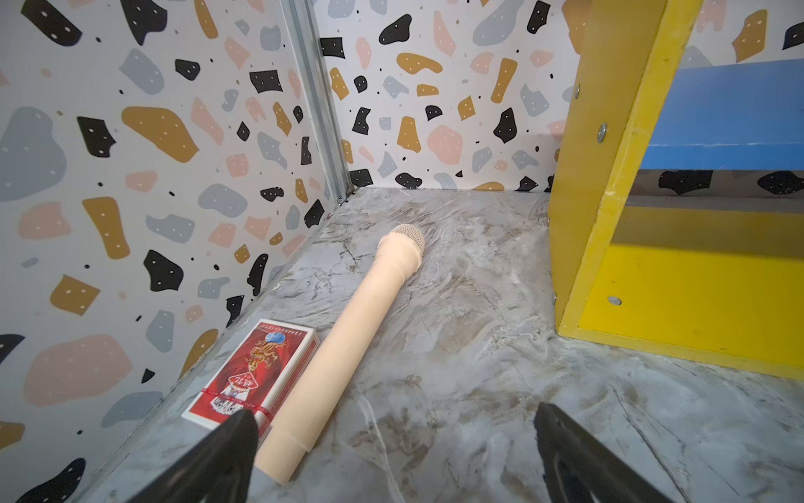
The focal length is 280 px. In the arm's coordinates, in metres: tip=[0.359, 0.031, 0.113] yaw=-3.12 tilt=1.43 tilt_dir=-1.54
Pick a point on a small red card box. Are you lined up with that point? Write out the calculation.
Small red card box: at (252, 383)
Spot straight below the gripper: below the picture
Error right in the picture ≈ -0.115 m
Error up in the picture ≈ 0.081 m
Picture right, in the arm's axes = (cos(yaw), sin(yaw)) = (cos(-3.12), sin(-3.12)) = (-1.000, -0.022)
Picture up, in the arm's axes = (-sin(yaw), cos(yaw)) = (0.022, -1.000)
Move = error right × picture right + error up × picture up = -0.115 × (-1.000, -0.022) + 0.081 × (0.022, -1.000) = (0.117, -0.078) m
New position = tip + move = (0.359, 0.031) + (0.117, -0.078) = (0.476, -0.047) m
Distance to move = √(0.117² + (-0.078)²) = 0.141 m
Lined up (within 0.02 m)? 0.141 ≥ 0.02, so no
